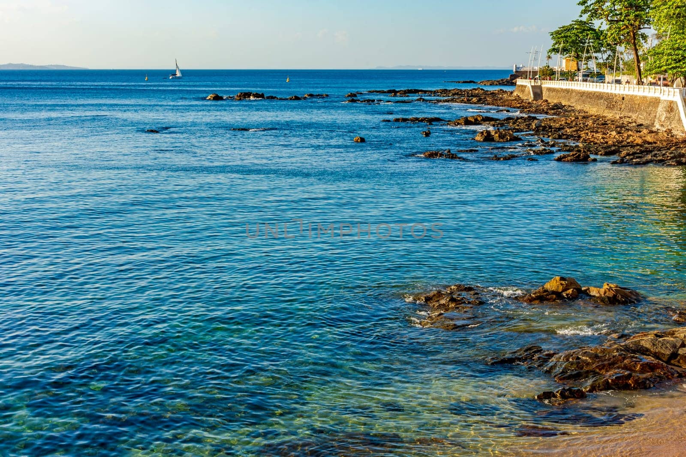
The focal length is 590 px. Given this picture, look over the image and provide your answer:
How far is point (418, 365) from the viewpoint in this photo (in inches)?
807

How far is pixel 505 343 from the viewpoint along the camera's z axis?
2189cm

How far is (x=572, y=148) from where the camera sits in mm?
71062

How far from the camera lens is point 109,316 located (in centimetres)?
2461

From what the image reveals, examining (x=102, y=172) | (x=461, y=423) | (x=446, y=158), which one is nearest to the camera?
(x=461, y=423)

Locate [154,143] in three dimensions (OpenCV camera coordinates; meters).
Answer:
(-25.11, -11.26, 78.69)

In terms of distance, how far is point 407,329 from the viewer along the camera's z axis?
23.5 metres

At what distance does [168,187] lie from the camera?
50938 mm

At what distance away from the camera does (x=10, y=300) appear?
26109mm

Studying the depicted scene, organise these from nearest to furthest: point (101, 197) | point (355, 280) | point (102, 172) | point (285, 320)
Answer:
1. point (285, 320)
2. point (355, 280)
3. point (101, 197)
4. point (102, 172)

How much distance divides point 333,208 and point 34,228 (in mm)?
19873

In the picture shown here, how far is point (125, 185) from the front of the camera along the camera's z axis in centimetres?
5119

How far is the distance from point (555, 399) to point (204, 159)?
54.4 metres

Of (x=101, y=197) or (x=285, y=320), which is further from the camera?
(x=101, y=197)

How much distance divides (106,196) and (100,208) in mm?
4197

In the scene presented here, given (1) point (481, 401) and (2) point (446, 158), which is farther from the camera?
(2) point (446, 158)

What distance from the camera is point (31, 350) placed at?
21531 mm

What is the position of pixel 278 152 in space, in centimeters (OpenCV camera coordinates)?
(-794, -925, 7231)

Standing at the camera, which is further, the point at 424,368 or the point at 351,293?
the point at 351,293

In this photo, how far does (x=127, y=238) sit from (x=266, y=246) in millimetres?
8441

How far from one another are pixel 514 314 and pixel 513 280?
4.34m

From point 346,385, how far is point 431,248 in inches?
631

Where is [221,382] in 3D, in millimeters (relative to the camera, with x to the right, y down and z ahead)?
(-3992, 5062, 19438)
